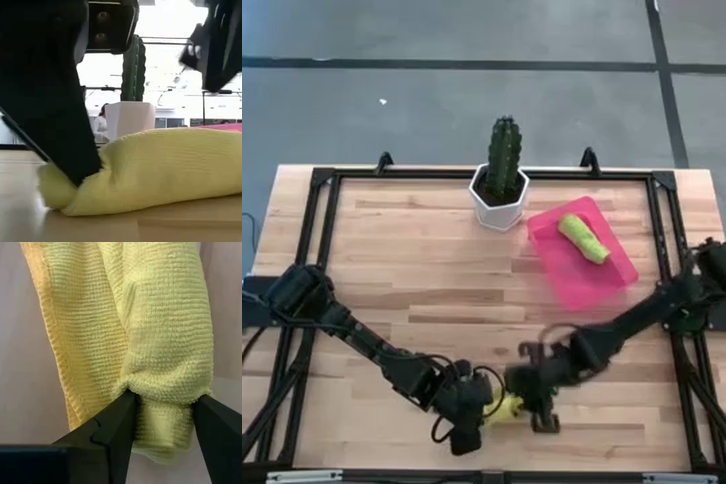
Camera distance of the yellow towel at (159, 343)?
That's 0.092 m.

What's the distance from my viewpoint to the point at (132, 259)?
Around 0.101 m.

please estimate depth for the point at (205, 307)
Around 0.093 m.

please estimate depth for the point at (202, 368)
It's 0.090 m away.

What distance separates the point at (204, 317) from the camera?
Around 0.092 m.

